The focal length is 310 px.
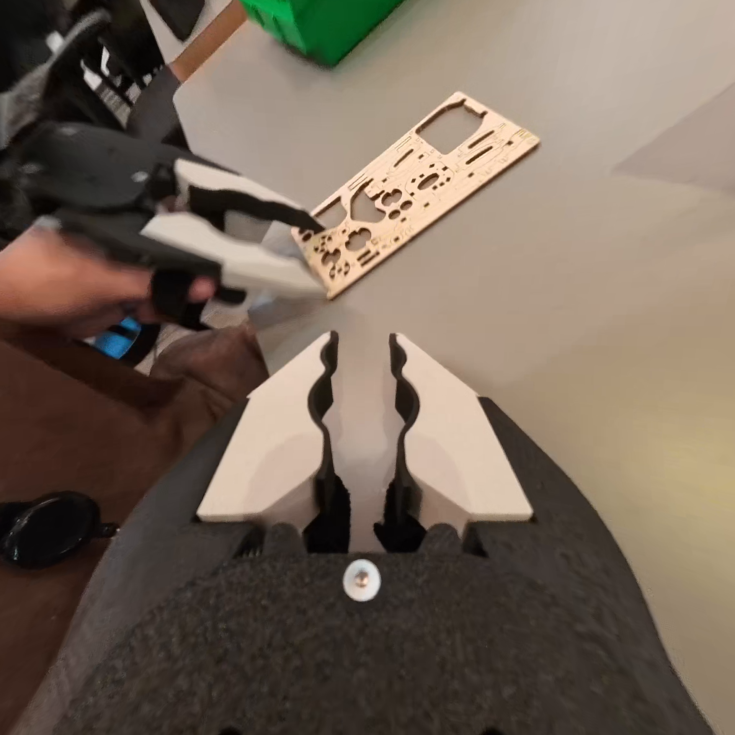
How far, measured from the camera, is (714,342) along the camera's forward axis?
0.419 feet

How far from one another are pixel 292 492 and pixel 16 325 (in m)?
0.239

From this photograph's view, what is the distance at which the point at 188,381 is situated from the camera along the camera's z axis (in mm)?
245

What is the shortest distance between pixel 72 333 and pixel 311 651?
10.24 inches

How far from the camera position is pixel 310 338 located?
21.8cm

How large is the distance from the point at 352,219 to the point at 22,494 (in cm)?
25.2

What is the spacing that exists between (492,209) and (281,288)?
140 mm

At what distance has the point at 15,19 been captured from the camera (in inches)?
4.28

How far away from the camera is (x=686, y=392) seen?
0.126 meters

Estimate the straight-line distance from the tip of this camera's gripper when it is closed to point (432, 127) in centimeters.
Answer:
19.8

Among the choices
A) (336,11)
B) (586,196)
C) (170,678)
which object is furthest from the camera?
(336,11)

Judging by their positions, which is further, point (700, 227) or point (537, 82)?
point (537, 82)

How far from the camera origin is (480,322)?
0.563 ft

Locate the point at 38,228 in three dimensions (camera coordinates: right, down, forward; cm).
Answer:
(-18.3, -7.7, 17.2)

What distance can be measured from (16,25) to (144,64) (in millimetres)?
1860

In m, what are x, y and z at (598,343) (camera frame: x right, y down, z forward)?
(0.108, -0.011, 0.145)

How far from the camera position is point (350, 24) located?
0.308 meters

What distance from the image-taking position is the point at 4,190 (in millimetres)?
141

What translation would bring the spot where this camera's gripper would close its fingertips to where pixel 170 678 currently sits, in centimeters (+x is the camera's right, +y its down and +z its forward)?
(-2.5, 5.6, -11.2)

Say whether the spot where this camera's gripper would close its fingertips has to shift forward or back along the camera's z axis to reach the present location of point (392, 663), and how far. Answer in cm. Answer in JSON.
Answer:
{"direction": "back", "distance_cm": 11.1}

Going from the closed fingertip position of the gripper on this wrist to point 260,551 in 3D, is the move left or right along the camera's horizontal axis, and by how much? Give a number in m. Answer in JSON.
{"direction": "left", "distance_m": 0.021}

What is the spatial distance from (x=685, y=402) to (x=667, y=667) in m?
0.122

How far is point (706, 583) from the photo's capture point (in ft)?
0.351

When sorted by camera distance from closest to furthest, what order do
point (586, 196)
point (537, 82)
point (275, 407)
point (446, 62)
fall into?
point (275, 407) → point (586, 196) → point (537, 82) → point (446, 62)

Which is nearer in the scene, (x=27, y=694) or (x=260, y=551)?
(x=260, y=551)

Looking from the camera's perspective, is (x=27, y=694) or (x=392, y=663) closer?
(x=392, y=663)

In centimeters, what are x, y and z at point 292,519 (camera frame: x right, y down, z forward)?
(-1.7, 3.4, 6.8)
